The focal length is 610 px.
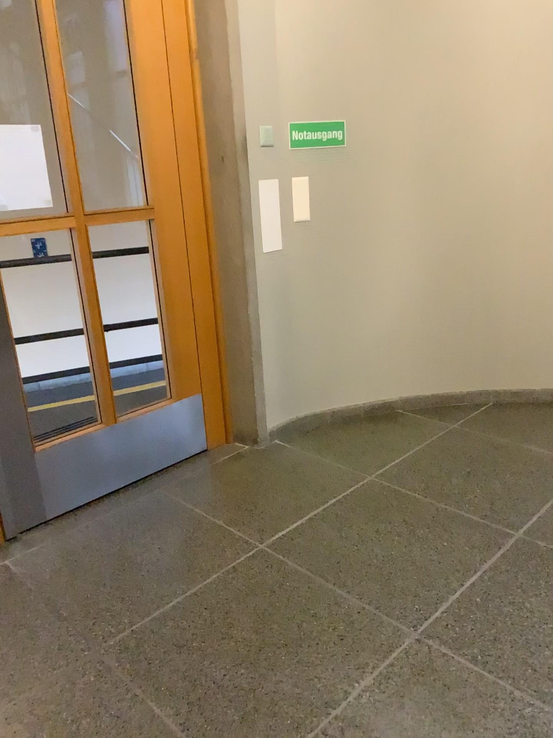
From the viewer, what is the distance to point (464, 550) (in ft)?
7.22

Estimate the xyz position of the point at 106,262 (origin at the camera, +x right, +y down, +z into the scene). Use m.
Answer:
(-0.99, -0.58, 3.58)

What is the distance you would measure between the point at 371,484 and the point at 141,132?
1.80m

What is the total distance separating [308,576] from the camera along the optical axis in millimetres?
2113

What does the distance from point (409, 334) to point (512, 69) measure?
141cm

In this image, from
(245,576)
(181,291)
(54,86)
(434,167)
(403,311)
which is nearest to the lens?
(245,576)

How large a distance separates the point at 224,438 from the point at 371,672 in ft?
5.19

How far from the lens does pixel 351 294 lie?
3252 mm

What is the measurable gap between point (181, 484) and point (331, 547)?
2.81 feet

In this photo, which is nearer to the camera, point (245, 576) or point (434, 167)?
point (245, 576)

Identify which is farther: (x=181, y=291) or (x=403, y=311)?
(x=403, y=311)

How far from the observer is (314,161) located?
2992 mm

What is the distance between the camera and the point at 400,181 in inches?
124

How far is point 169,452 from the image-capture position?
2961 millimetres

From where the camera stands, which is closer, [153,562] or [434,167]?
[153,562]

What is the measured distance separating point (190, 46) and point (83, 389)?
195cm

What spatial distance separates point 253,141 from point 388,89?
0.75 metres

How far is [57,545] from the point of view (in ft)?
7.81

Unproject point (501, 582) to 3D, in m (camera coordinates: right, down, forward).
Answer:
(0.74, 0.73, 2.01)

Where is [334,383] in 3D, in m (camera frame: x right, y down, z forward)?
(0.32, 0.12, 3.37)

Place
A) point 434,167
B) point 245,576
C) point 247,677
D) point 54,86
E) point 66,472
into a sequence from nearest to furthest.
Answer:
point 247,677, point 245,576, point 54,86, point 66,472, point 434,167

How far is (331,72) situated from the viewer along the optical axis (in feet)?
9.53

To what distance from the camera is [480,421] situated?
129 inches
